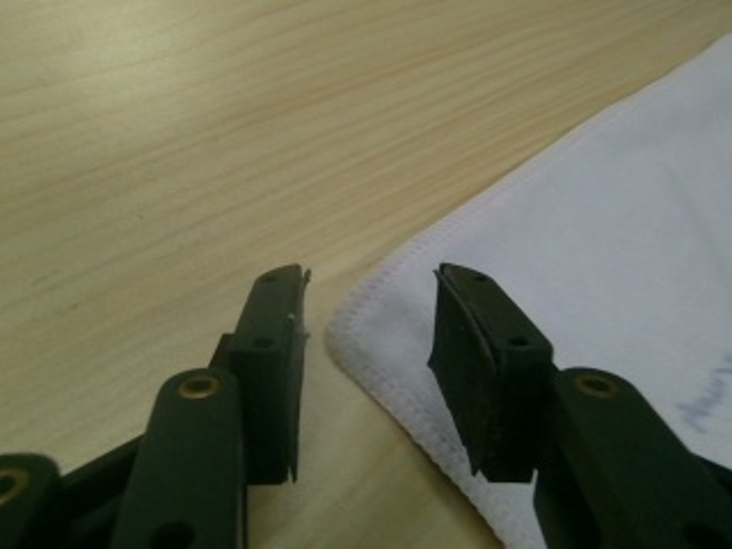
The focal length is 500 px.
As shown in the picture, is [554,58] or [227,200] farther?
[554,58]

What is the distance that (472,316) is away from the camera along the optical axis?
0.08 m

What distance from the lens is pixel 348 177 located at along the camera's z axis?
159mm

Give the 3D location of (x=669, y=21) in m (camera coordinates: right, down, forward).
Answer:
(0.153, -0.129, 0.265)

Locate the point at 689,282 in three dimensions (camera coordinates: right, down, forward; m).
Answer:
(0.105, 0.003, 0.170)

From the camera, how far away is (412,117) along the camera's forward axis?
0.18 m

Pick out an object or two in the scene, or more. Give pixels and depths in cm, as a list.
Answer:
- cloth (639,275): 16.5 cm

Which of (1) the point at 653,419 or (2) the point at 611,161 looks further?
(2) the point at 611,161

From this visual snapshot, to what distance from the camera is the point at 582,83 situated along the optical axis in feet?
0.71

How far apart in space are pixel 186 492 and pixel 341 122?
141 mm

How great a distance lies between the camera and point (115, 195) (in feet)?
0.44

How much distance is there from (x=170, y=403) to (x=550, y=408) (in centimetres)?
5.3

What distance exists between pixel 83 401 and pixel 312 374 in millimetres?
53

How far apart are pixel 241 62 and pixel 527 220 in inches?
4.40

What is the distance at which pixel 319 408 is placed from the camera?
11.9cm

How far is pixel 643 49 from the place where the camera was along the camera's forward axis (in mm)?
246

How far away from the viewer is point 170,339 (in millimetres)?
118

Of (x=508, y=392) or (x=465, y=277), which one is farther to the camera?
(x=465, y=277)
